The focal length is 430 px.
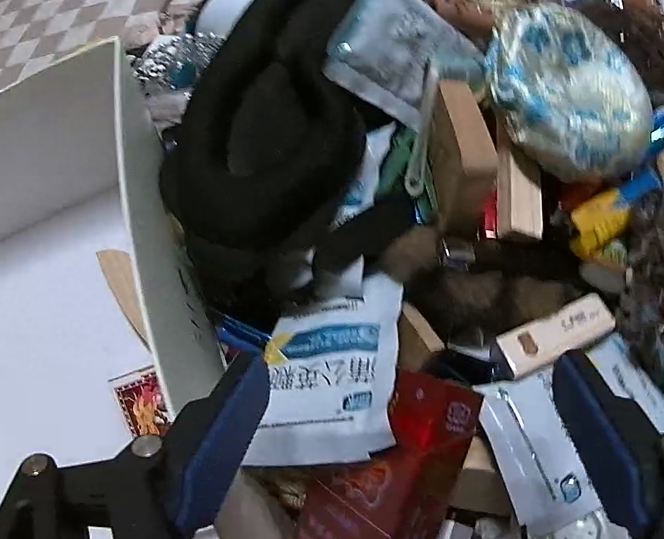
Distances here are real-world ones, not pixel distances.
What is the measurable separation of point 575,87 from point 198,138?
0.600 ft

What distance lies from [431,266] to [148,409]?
15.3 cm

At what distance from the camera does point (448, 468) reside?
0.129 meters

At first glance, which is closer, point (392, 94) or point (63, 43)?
point (392, 94)

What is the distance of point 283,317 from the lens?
7.86 inches

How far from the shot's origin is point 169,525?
60 millimetres

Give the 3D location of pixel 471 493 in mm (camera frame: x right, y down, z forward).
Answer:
(52, 91, 150)

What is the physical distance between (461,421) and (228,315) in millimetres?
125

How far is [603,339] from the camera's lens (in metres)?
0.163

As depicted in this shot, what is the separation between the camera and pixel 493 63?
17.5cm

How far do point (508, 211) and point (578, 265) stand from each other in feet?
0.142

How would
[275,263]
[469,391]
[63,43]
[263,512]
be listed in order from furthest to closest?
[63,43] > [275,263] > [263,512] > [469,391]

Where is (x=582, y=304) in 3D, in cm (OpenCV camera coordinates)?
(10.8, 1.7, 16.6)

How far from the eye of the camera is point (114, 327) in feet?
0.792

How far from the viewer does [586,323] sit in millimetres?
162

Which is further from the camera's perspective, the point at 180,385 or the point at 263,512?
the point at 263,512

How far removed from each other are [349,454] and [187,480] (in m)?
0.080

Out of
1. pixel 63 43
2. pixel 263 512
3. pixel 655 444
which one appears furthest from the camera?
pixel 63 43

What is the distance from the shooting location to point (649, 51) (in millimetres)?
182

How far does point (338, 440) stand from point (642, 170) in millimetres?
191

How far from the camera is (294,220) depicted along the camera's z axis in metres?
0.190

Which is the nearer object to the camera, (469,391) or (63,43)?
(469,391)

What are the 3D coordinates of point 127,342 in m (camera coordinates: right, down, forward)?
(-0.124, 0.044, 0.238)
